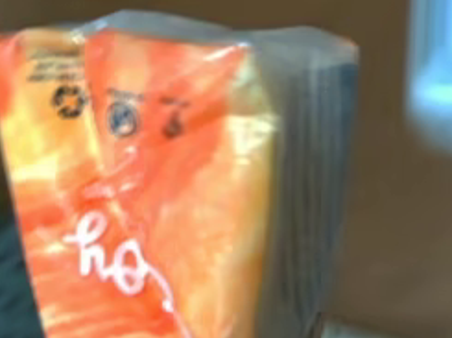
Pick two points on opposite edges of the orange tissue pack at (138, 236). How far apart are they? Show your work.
Physical span ≈ 4.9 cm
Opposite edges: (25, 254), (343, 205)
Span in the image = √((343 - 25)² + (254 - 205)²) = 322 px
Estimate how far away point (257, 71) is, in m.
0.070
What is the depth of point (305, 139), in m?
0.077
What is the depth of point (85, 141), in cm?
8.4
